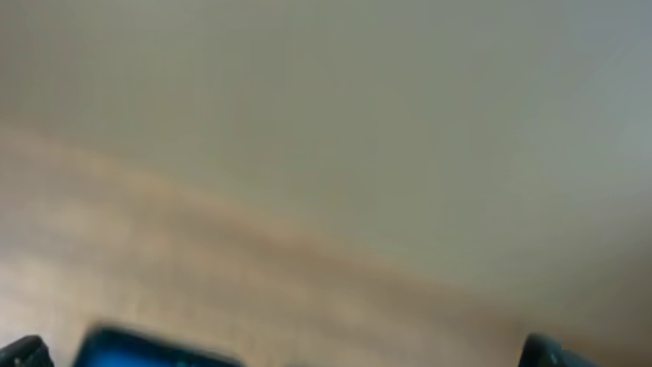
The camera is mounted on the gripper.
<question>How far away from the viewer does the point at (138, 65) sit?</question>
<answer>688 millimetres</answer>
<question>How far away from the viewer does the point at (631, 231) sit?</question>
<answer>875 millimetres</answer>
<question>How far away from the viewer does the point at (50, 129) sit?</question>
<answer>740 millimetres</answer>
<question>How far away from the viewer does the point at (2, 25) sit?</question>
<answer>649 millimetres</answer>
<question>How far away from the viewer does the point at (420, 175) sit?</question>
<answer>803 millimetres</answer>
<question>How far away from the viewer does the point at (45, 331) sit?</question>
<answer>483 millimetres</answer>
